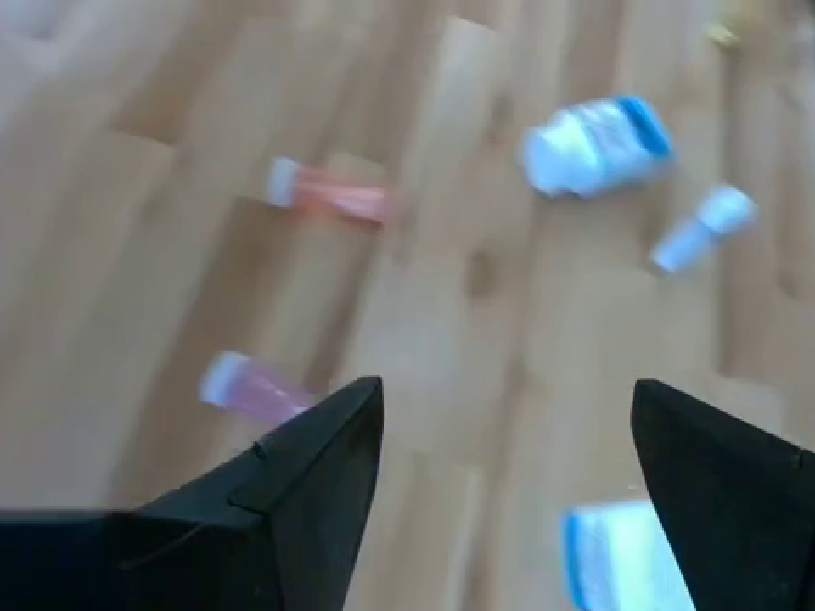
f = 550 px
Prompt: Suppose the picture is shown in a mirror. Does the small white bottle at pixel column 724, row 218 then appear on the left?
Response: yes

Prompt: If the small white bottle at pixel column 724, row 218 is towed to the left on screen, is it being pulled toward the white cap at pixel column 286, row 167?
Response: yes

